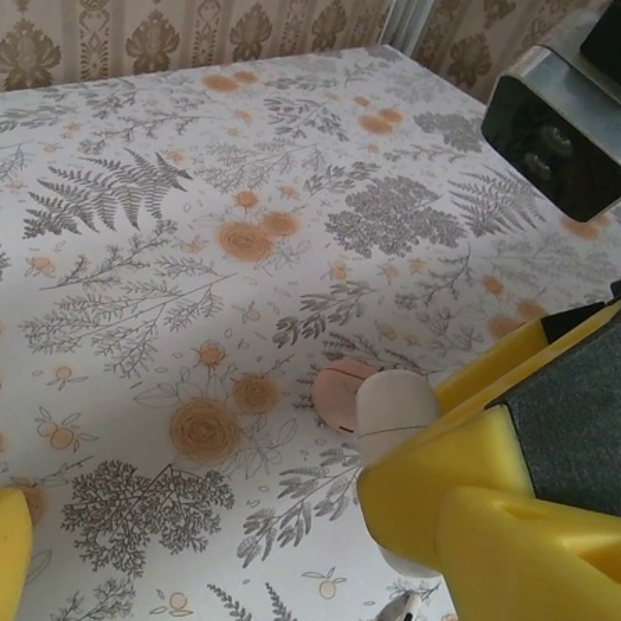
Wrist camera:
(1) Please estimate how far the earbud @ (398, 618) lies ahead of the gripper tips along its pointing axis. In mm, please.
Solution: 94 mm
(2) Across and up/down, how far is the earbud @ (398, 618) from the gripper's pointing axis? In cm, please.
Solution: right 7.3 cm, down 16.6 cm
